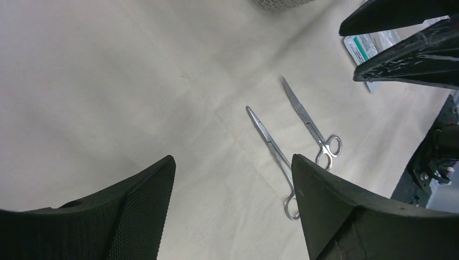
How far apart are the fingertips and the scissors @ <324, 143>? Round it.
The gap is 18 centimetres.
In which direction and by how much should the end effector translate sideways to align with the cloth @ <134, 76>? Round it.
8 centimetres left.
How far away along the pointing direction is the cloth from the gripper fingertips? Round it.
Approx. 7 centimetres.
